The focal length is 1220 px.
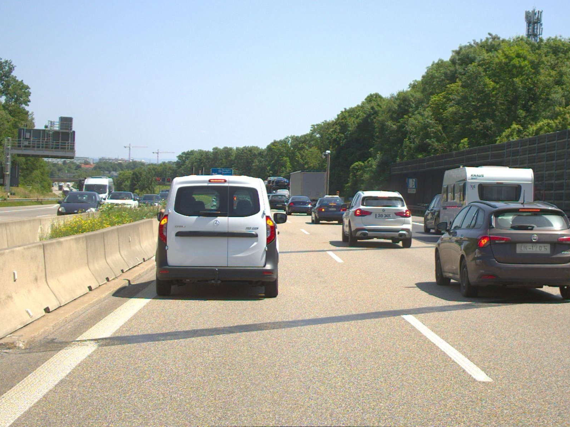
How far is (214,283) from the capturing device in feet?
55.0

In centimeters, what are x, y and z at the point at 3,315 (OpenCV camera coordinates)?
(-272, 98, 1181)

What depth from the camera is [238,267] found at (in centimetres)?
1674

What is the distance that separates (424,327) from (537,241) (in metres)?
3.53

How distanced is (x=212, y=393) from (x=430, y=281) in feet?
41.9

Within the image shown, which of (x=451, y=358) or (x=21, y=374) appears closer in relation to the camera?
(x=21, y=374)

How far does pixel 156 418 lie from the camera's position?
8266mm

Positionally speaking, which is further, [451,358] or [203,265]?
[203,265]

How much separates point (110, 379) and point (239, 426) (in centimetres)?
221

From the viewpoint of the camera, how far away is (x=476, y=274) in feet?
61.0

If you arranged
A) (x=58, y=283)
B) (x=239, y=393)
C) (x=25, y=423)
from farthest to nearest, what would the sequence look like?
1. (x=58, y=283)
2. (x=239, y=393)
3. (x=25, y=423)

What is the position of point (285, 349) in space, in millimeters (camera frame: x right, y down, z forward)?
(0, 1327, 11965)

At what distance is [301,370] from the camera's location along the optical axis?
10.6 m

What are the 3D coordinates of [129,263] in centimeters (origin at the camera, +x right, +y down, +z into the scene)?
(-272, 86, 2139)

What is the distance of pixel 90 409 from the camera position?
8.52 m

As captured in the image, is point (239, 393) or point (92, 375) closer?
point (239, 393)

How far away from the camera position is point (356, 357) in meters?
11.5

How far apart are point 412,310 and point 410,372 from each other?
5992 mm

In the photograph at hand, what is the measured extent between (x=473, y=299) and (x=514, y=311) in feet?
6.29

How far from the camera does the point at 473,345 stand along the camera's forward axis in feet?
40.9

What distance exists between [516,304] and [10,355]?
882 centimetres

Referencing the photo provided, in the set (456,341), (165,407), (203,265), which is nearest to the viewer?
(165,407)

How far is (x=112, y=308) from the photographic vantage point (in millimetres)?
15762
